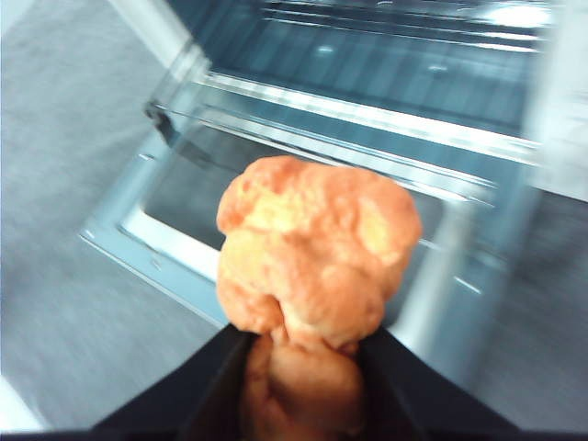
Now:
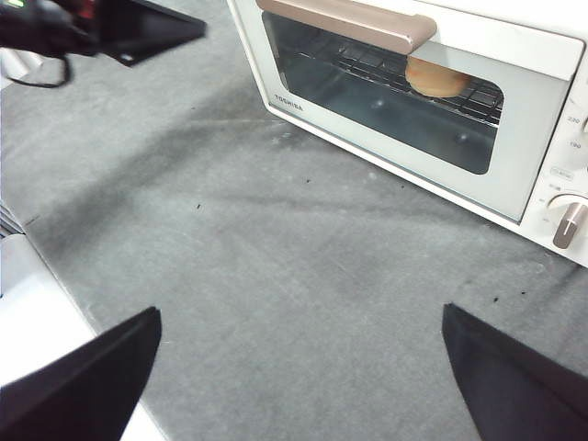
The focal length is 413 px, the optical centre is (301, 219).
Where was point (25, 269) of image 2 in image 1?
out of view
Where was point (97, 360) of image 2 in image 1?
on the gripper
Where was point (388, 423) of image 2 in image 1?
out of view
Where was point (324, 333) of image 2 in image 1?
hidden
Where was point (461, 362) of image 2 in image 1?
on the gripper
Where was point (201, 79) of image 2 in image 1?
[114, 80]
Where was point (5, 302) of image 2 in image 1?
out of view
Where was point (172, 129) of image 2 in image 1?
[91, 149]
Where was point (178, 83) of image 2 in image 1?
[89, 91]
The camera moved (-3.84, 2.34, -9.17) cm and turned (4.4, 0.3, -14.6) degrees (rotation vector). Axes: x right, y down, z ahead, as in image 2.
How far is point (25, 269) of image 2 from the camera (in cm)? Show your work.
Same point in image 1: out of view, so can't triangulate
Depth ~ 46.1 cm
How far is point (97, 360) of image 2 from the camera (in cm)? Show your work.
Same point in image 1: it moves with the camera, so can't triangulate
Depth ~ 9.0 cm
